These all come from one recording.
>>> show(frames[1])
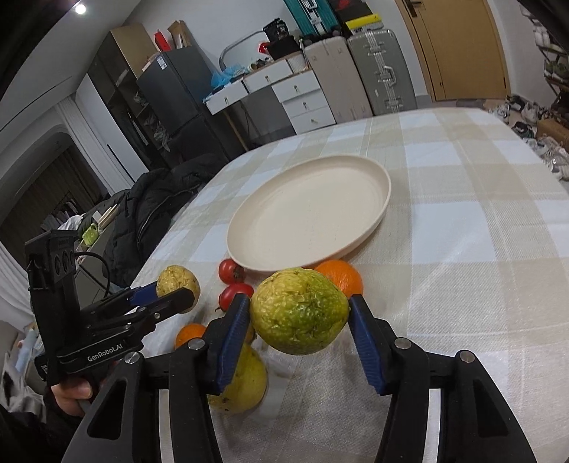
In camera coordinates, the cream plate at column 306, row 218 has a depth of 24.0 cm.
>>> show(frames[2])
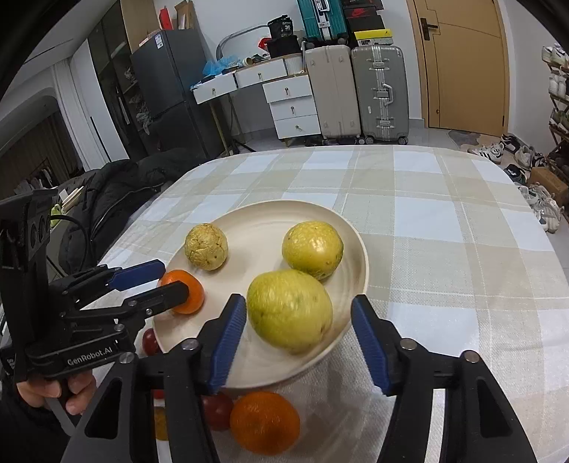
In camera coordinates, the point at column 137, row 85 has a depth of 164.8 cm.
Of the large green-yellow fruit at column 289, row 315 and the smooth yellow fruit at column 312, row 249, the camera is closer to the large green-yellow fruit.
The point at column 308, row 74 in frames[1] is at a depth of 136.1 cm.
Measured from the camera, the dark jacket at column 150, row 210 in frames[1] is 67.7 cm away.
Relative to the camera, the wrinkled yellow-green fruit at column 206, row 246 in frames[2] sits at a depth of 19.8 cm.
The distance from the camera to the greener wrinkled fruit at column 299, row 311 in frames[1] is 9.5 cm.
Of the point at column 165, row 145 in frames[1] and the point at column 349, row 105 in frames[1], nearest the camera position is the point at column 349, row 105 in frames[1].
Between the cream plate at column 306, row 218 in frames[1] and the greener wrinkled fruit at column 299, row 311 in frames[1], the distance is 15.4 cm.
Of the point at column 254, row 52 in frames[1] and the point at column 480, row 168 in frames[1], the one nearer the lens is the point at column 480, row 168 in frames[1].
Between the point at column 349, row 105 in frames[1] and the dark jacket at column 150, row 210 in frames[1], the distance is 147.5 cm.
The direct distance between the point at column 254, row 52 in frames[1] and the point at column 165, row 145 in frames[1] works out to 140.0 cm.
